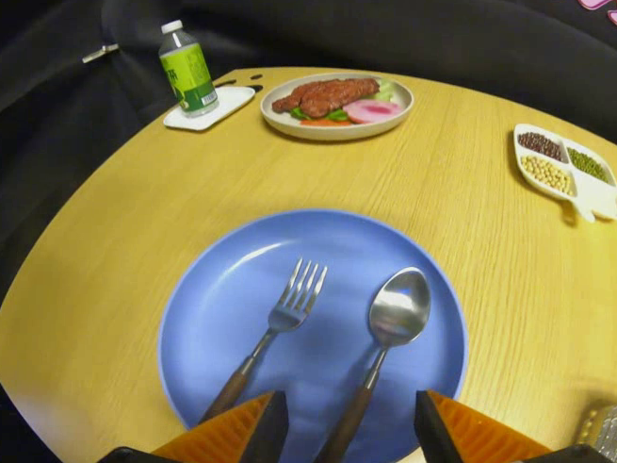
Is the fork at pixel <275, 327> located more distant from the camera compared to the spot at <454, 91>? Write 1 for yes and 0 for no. 0
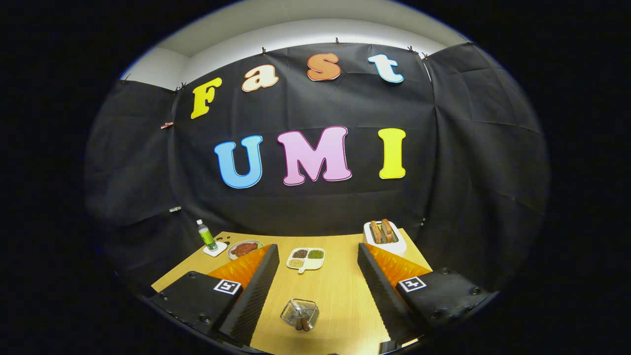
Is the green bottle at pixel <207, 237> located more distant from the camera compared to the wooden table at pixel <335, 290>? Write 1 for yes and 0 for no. 1
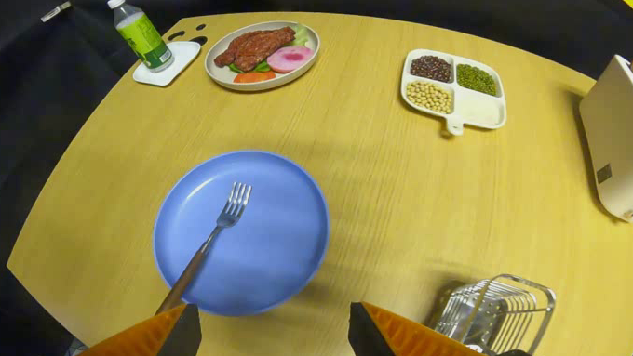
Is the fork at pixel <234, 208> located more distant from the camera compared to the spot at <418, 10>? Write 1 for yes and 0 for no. 0
